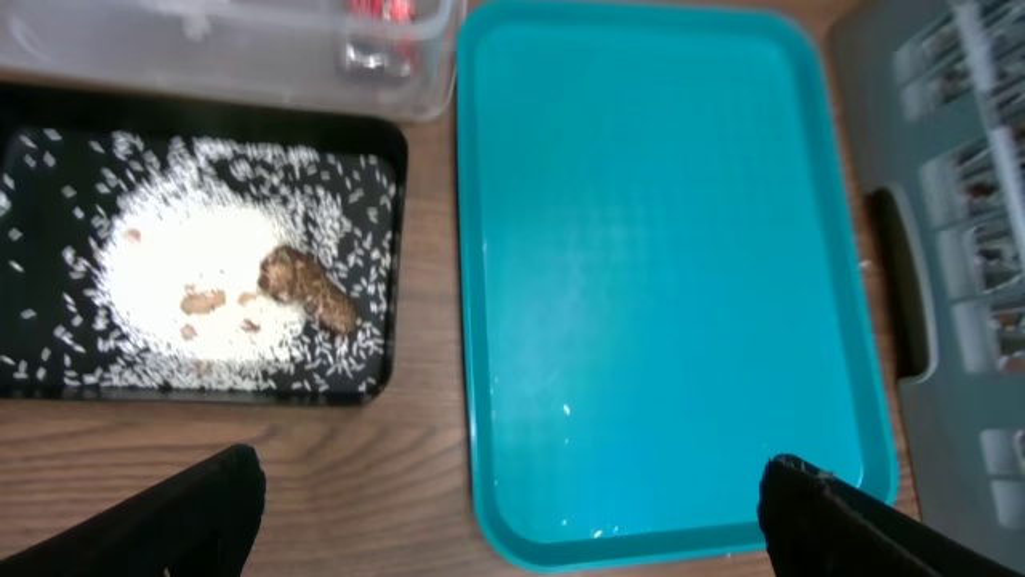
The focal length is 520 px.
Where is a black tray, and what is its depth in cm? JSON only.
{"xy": [84, 114], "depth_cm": 33.2}
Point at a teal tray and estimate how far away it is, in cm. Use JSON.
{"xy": [667, 329], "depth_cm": 37.6}
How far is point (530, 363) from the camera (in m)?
0.356
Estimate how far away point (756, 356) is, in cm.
38.3
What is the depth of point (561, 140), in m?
0.395
